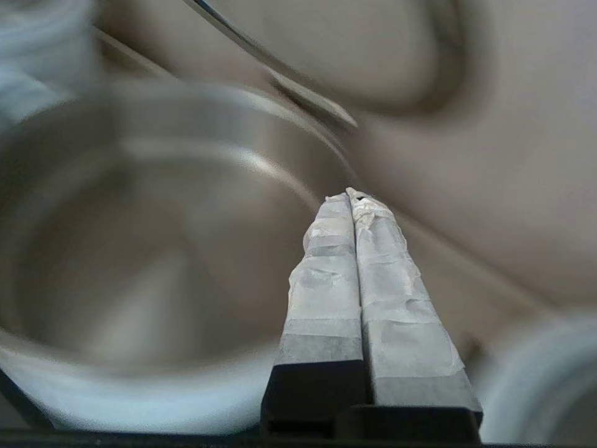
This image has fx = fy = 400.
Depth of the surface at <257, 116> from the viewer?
around 43.6 cm

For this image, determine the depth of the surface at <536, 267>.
around 38.9 cm

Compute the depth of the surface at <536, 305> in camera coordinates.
around 40.2 cm

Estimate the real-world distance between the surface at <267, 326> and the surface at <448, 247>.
around 22.5 cm

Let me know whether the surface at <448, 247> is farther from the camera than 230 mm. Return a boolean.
true

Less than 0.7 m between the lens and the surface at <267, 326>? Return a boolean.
true

